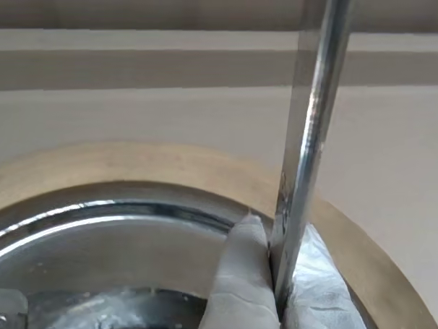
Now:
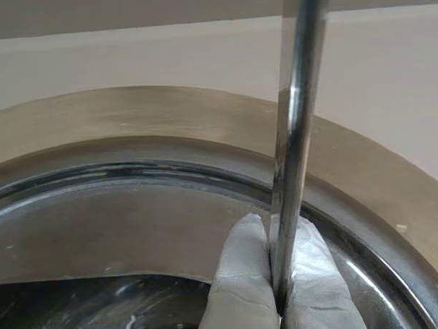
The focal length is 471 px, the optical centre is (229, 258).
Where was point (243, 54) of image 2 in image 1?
[219, 118]
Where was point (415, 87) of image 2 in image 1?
[346, 153]
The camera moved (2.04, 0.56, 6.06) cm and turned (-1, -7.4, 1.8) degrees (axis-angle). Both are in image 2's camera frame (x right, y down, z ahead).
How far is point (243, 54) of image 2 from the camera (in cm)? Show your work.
In image 1: (219, 118)
Lens distortion: small
Without the rotation = (219, 118) rotated by (1, 7.4, -1.8) degrees = (276, 108)
Shift in y = 108 - 54 = 54 px
Pixels from centre = 108 - 258 = -150 px
Depth = (focal length * move down - pixels from centre * move ahead) / shift = (471 * 0.56 - (-150) * 6.06) / 54 = (263.76 - (-909)) / 54 = 1172.76 / 54 = 21.7 cm
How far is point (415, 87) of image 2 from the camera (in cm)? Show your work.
In image 1: (346, 153)
Lens distortion: small
Without the rotation = (346, 153) rotated by (1, 7.4, -1.8) degrees = (410, 135)
Shift in y = 135 - 87 = 48 px
Pixels from centre = 135 - 258 = -123 px
Depth = (focal length * move down - pixels from centre * move ahead) / shift = (471 * 0.56 - (-123) * 6.06) / 48 = (263.76 - (-745.38)) / 48 = 1009.14 / 48 = 21.0 cm
